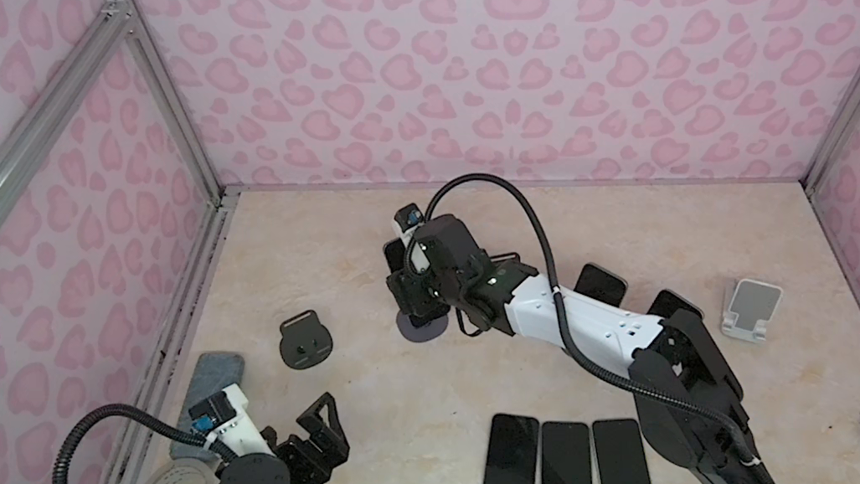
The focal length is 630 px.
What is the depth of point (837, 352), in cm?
100.9
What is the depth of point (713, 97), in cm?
112.1
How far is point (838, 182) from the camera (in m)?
1.207
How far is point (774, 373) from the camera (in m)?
0.977
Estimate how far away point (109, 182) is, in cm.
94.6
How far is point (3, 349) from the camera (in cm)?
74.0
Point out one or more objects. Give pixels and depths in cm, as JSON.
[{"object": "front left black phone", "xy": [566, 445], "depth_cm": 89.0}, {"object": "front left round stand", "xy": [304, 343], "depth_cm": 96.1}, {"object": "back left round stand", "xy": [430, 330], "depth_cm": 100.7}]
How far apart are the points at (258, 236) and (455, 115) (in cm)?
43.1
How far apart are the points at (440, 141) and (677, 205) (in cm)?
47.2
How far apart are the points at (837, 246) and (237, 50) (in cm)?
114.0
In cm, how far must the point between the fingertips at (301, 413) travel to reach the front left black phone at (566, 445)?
37.6
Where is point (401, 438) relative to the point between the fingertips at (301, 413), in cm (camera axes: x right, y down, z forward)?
9.7, 8.4, 17.0
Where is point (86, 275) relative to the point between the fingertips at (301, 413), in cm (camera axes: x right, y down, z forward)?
-35.0, -15.4, 15.4
